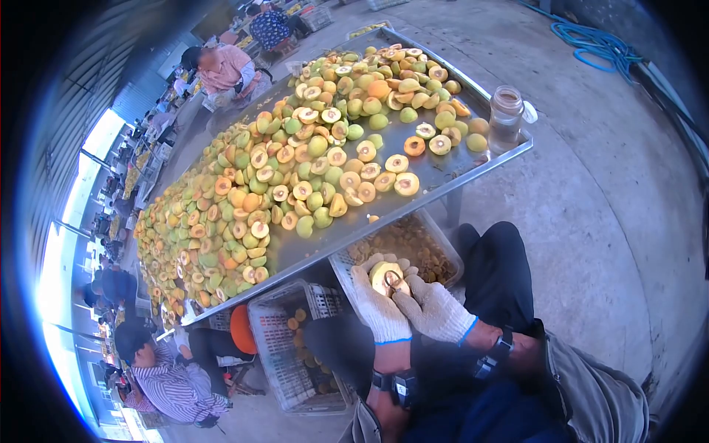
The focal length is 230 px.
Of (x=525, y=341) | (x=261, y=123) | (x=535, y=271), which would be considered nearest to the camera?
(x=525, y=341)

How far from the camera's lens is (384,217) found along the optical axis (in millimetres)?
582

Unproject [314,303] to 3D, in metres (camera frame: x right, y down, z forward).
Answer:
(-0.220, 0.275, 0.779)

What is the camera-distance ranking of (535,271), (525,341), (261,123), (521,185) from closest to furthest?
(525,341), (261,123), (535,271), (521,185)

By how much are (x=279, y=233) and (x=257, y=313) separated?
1.410 ft

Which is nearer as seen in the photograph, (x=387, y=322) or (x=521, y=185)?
(x=387, y=322)

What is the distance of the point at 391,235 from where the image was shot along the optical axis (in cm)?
95.0

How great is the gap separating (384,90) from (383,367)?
0.775m

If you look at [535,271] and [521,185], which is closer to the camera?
[535,271]

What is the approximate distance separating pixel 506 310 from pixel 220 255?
891mm

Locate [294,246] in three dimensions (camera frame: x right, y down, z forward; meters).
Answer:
(-0.262, 0.061, 0.709)

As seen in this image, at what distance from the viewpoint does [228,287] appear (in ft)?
2.177

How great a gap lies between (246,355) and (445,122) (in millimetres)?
1508

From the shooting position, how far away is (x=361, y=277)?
1.173 feet

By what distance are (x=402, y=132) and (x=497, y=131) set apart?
12.90 inches

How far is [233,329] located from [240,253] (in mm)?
575

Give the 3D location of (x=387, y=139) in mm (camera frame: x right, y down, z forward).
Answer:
(41, -297, 723)

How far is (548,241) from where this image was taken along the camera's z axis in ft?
2.667

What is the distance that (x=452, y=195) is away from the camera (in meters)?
1.014

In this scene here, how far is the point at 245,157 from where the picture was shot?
688 mm

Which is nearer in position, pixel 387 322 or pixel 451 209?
pixel 387 322

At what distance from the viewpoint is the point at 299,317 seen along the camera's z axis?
1.015 meters

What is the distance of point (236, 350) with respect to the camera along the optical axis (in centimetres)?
99.5
